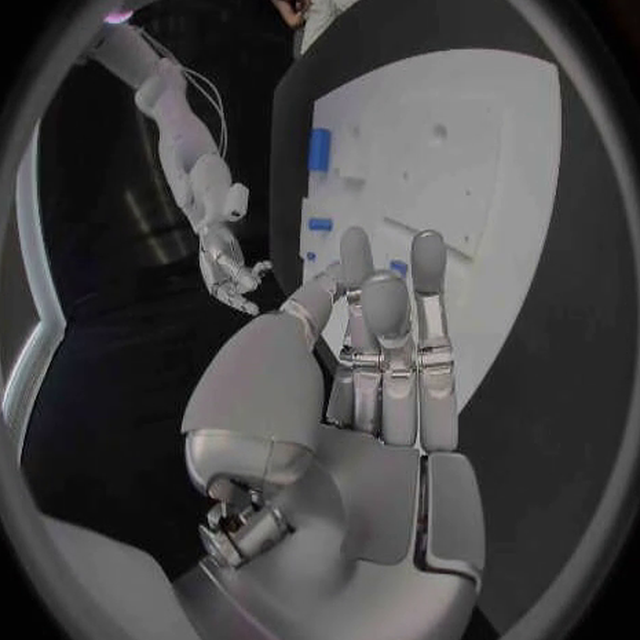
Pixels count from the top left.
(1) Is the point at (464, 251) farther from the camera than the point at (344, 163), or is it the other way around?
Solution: The point at (344, 163) is farther.
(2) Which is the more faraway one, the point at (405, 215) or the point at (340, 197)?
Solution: The point at (340, 197), by depth.
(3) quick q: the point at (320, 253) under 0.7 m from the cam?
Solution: yes
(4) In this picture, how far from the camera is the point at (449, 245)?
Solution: 0.143 m from the camera.
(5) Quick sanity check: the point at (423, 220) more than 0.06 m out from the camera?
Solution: yes
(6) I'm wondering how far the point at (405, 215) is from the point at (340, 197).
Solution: That's roughly 0.134 m.
